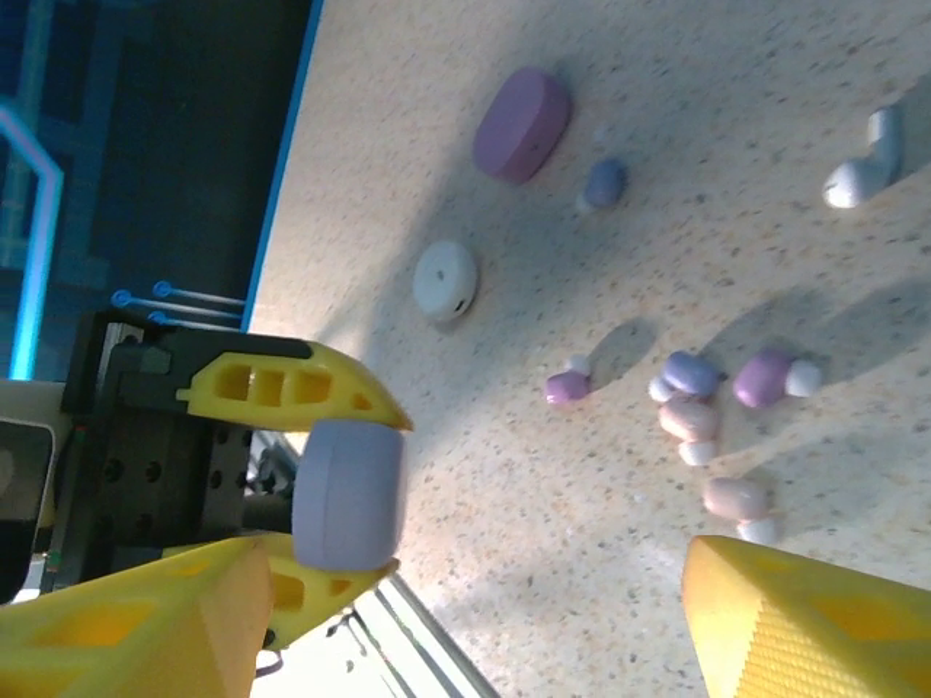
<question>Compared to the purple case at (522, 122), is the lavender pebble-shaped charging case at (345, 493) down or up on screen?
1. down
2. up</question>
<answer>1. down</answer>
<question>If you use the purple case at (522, 122) as a reference, is the lavender pebble-shaped charging case at (345, 493) on the left or the right in the photo?
1. right
2. left</question>
<answer>2. left</answer>
<question>Seen from the camera, does the lavender pebble-shaped charging case at (345, 493) appear farther or closer than the round white case at (444, 278)?
1. closer
2. farther</question>
<answer>1. closer</answer>
<question>Is the round white case at (444, 278) currently to the left of your hand?
1. No
2. Yes</question>
<answer>2. Yes</answer>
